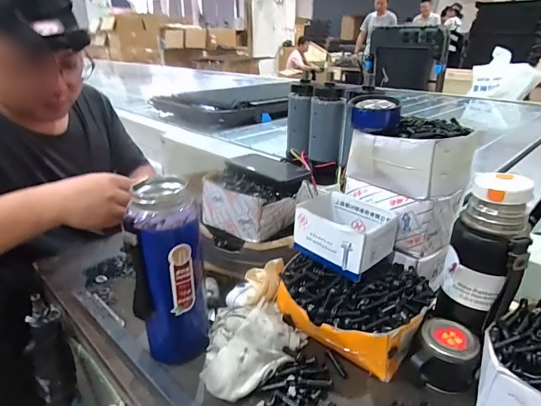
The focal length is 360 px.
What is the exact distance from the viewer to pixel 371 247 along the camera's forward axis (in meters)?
0.440

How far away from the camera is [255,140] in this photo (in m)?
1.175

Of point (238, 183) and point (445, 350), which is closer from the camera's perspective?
point (445, 350)

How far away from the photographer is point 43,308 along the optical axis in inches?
20.45

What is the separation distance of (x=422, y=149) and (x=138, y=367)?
434 mm

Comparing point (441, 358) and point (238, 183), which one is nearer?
point (441, 358)

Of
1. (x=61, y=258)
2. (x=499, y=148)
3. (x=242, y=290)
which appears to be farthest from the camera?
(x=499, y=148)

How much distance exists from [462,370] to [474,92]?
6.997ft

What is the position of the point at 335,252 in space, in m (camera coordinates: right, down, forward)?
(0.083, 0.063, 0.462)

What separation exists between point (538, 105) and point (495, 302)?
180.7cm

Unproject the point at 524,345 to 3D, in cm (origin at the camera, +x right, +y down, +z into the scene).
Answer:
(25.0, 14.1, 35.4)

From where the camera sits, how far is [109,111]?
3.060 feet

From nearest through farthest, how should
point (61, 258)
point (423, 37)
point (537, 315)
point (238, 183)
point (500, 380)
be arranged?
1. point (500, 380)
2. point (537, 315)
3. point (238, 183)
4. point (61, 258)
5. point (423, 37)

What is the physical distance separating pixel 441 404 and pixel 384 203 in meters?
0.246

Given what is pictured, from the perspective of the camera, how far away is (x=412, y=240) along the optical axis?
0.491 m

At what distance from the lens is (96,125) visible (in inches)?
34.66

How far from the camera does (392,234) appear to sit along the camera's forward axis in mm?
476

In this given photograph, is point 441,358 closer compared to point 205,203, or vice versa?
point 441,358

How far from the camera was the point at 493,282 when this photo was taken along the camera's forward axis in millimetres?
396

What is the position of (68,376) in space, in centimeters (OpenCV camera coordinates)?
(-31.3, 26.9, 55.7)

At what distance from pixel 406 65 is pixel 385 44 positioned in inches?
8.05

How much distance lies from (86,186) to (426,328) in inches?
21.14

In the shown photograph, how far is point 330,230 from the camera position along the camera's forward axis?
1.497 feet
